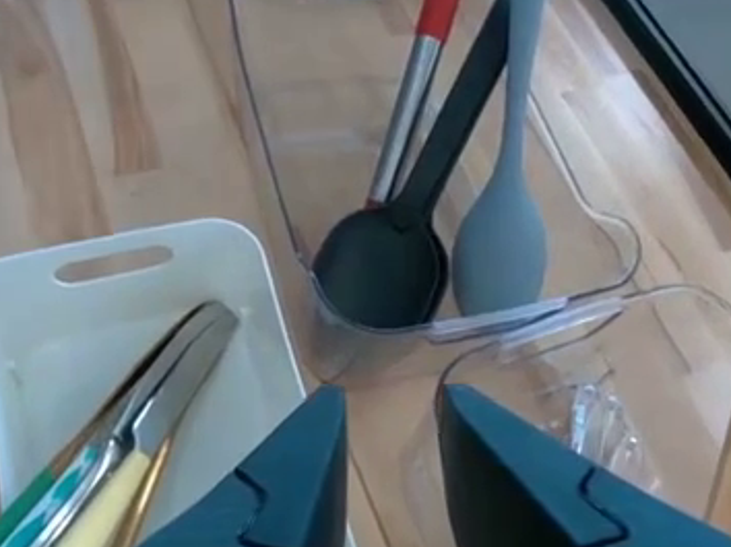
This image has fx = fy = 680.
Prompt: In a selfie-style mirrored version of this photo, is the grey spoon at 509,248 on the left side?
Response: Yes

Prompt: To push the black ladle at 385,271 away from the grey spoon at 509,248, should I put my hand on the right or left side of the black ladle at 385,271, as seen from the camera?
Response: Right

